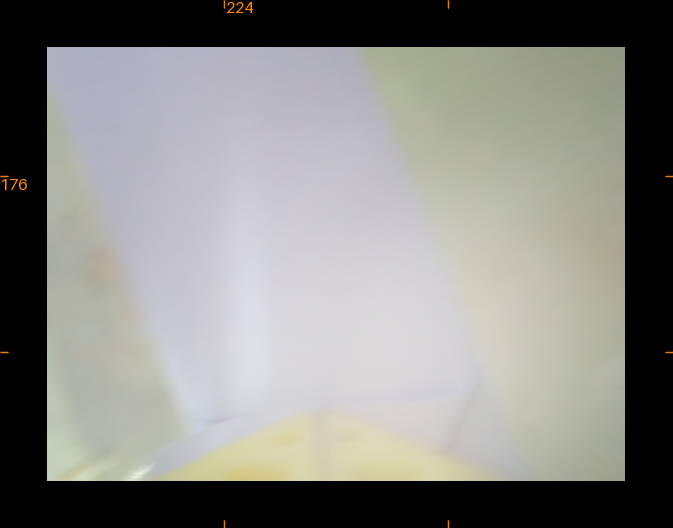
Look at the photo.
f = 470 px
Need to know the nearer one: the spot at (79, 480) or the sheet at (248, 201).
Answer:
sheet at (248, 201)
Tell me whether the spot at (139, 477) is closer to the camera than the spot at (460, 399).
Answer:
no
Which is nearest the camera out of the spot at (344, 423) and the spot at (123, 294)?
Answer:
spot at (344, 423)
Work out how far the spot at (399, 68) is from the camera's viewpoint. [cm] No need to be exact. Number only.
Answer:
6
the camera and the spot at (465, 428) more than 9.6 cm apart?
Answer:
no
